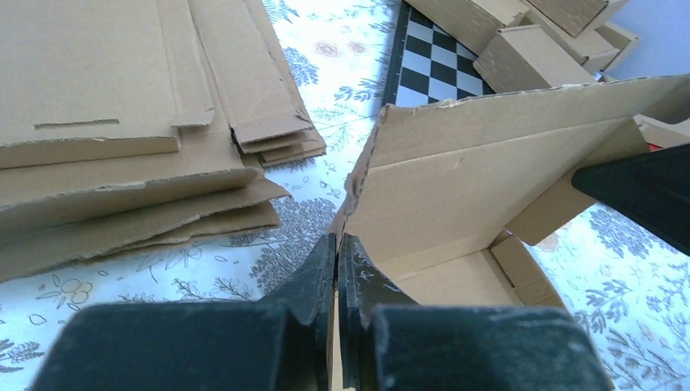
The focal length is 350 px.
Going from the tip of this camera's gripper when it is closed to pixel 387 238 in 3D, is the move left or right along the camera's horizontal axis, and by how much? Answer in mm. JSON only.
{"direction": "right", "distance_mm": 26}

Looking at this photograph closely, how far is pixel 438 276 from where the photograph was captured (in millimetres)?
289

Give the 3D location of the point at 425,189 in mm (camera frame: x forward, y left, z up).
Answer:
(169, -38, 5)

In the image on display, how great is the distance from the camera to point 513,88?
414 millimetres

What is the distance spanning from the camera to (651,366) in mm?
313

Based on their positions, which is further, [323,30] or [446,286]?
[323,30]

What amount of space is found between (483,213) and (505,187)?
0.102ft

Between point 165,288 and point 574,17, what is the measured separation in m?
0.565

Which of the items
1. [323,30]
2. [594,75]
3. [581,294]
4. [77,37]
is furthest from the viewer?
[594,75]

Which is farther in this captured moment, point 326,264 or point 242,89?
point 242,89

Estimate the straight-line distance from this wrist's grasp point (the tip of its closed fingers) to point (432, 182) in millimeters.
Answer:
52

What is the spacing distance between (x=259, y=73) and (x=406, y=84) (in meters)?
0.162

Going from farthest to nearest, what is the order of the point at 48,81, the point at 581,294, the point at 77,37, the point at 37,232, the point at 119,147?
the point at 581,294
the point at 77,37
the point at 48,81
the point at 119,147
the point at 37,232

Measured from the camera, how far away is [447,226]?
229 millimetres

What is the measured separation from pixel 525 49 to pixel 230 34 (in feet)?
1.080

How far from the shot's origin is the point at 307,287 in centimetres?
8.6

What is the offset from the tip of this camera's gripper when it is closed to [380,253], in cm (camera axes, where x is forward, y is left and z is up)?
(7.0, -2.3, -1.5)

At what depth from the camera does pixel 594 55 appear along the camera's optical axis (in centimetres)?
46.0

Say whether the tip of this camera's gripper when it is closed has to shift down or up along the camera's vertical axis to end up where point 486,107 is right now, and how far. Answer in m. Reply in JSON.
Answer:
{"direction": "up", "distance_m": 0.052}

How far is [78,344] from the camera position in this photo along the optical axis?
31mm

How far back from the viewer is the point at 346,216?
5.77 inches

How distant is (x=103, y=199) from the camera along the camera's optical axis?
0.173 metres

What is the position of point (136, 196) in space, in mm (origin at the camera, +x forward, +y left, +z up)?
(185, 112, 1)

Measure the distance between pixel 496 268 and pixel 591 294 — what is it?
112 mm

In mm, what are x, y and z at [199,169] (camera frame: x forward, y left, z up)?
(250, 105, 21)

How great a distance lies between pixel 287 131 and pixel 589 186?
0.207 metres
